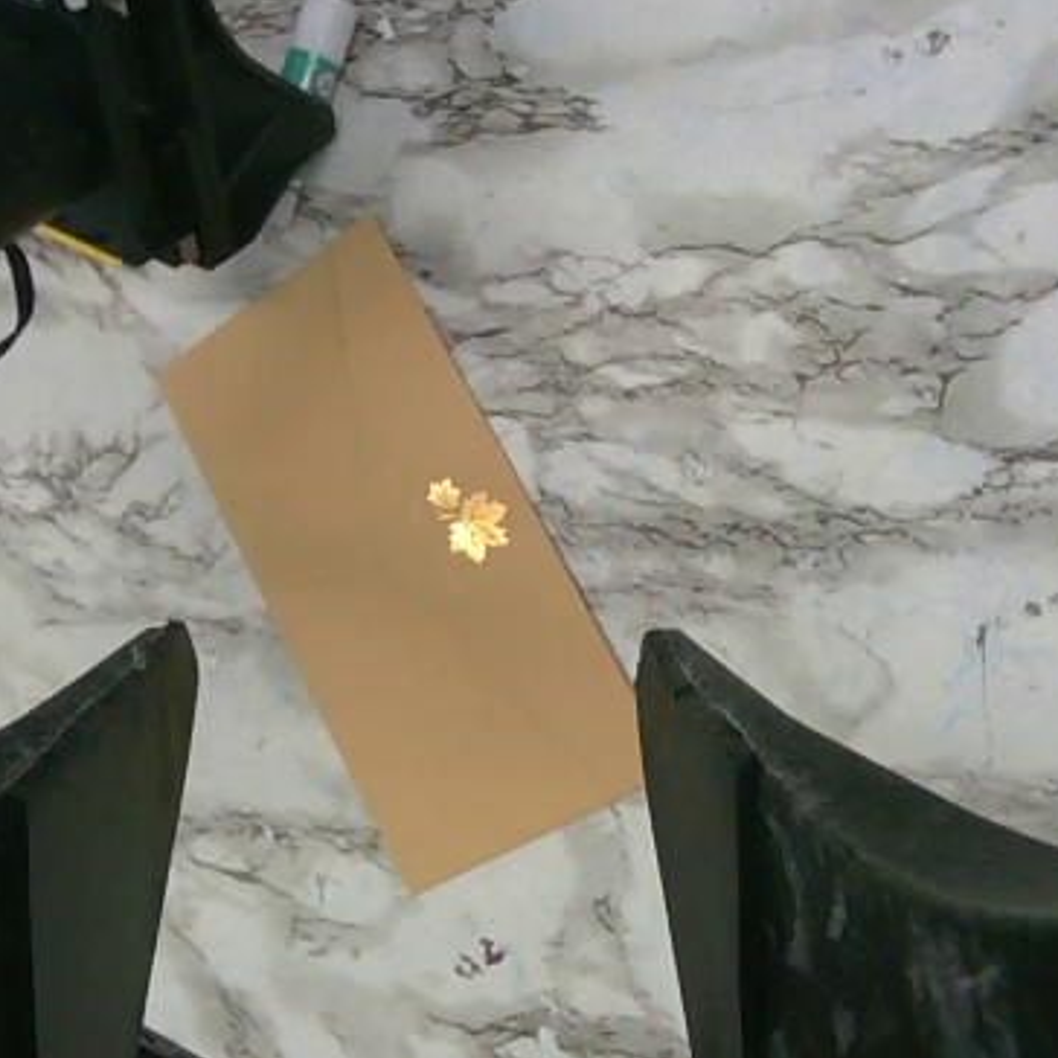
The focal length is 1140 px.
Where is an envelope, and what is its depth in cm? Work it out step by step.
Pixel: (399, 565)
Endpoints: (275, 289), (541, 835)
Span in pixels = sqrt((541 - 275)^2 + (835 - 289)^2) = 607 px
Actual span: about 21.9 cm
Distance from the camera = focal length * actual span / span in pixels = 1140 * 21.9 / 607 = 41.1 cm
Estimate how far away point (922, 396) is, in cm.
34.2
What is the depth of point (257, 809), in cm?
43.6
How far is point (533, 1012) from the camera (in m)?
0.395
